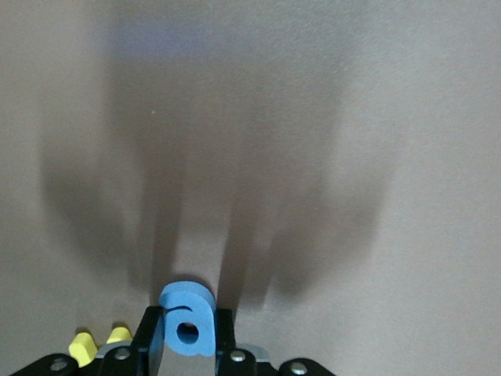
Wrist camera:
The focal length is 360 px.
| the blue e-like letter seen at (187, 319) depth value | 5.9 in |
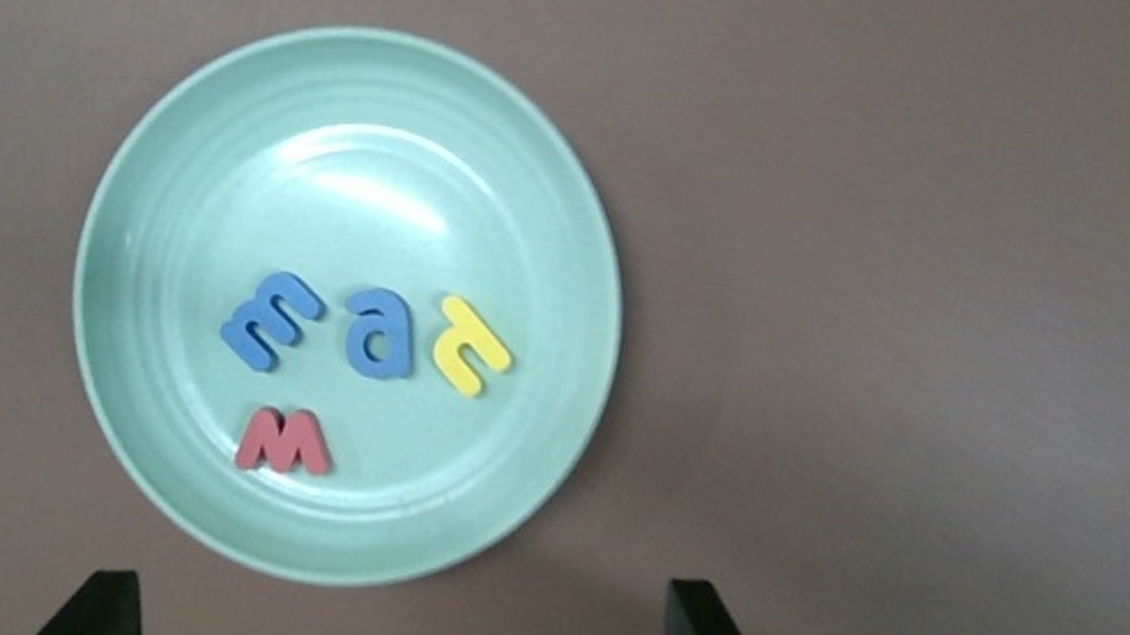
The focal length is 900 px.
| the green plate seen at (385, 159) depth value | 13.4 in |
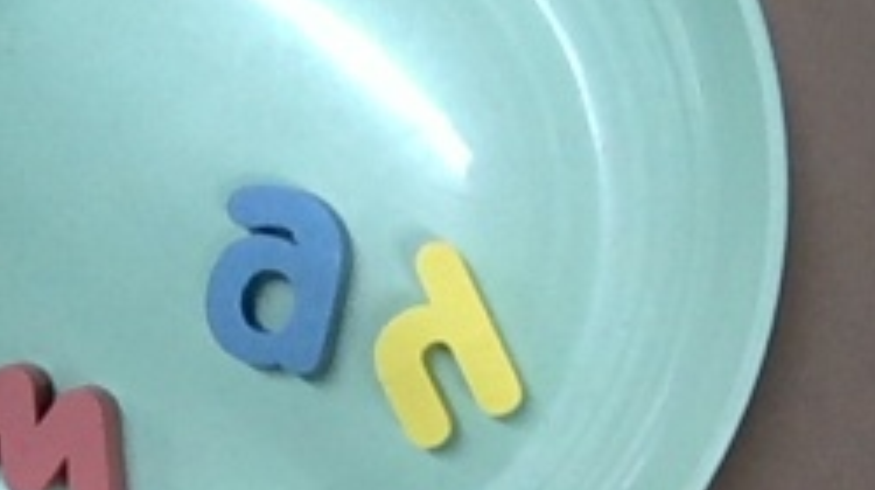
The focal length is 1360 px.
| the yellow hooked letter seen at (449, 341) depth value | 9.8 in |
